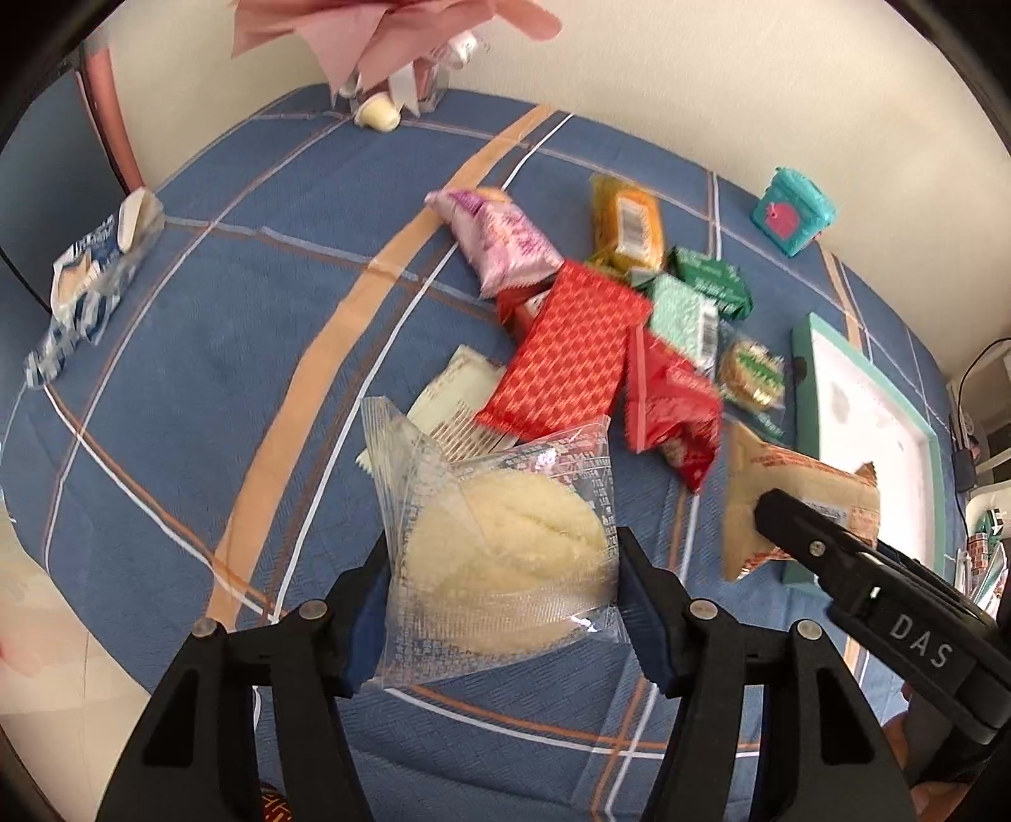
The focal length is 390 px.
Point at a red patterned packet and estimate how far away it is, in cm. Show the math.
Position in the image: (563, 378)
Edge pixels: (526, 339), (616, 391)
Apparent size = √((616 - 526)² + (391 - 339)²) = 104 px
Real size ≈ 5.2 cm
Depth = focal length · real size / apparent size = 390 · 5.2 / 104 = 19.5 cm
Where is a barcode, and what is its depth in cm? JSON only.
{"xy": [633, 218], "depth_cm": 23.6}
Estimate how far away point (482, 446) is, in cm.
18.5
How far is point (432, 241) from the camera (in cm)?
25.0
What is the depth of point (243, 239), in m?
0.236
